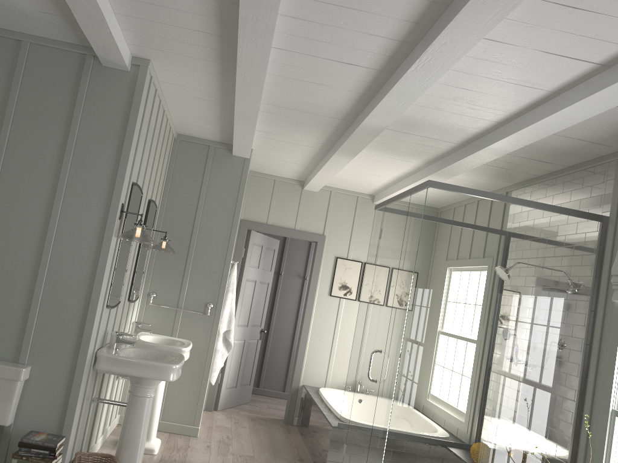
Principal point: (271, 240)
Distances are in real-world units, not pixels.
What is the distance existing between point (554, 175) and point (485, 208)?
1112 mm

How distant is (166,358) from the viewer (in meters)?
3.85

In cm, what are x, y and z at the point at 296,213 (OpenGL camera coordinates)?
(29, 31, -623)

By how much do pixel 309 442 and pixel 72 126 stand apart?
364 cm

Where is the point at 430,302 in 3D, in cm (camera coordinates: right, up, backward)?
(100, -39, -335)

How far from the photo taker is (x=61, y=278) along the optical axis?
326cm

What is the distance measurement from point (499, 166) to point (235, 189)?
235 cm

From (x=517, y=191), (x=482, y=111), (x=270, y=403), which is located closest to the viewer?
(x=482, y=111)

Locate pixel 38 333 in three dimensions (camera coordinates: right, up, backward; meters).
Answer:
(-1.41, -0.56, -3.23)

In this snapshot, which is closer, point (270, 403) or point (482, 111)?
point (482, 111)

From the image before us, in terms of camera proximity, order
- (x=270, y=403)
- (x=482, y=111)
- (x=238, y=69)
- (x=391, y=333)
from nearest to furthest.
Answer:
(x=238, y=69) < (x=482, y=111) < (x=391, y=333) < (x=270, y=403)

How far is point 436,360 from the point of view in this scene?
333 cm

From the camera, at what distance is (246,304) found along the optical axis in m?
6.34

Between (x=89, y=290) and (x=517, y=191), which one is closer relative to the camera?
(x=89, y=290)

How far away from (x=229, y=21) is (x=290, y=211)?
3.66 m

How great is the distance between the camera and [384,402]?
11.2 ft

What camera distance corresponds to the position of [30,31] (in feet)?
10.8

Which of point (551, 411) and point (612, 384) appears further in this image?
point (551, 411)

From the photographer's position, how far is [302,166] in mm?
5516

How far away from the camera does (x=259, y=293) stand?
6.61m

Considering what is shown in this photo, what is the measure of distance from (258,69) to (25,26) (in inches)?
57.8

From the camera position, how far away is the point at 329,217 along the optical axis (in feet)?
20.5

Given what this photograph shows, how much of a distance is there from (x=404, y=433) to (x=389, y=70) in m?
2.15
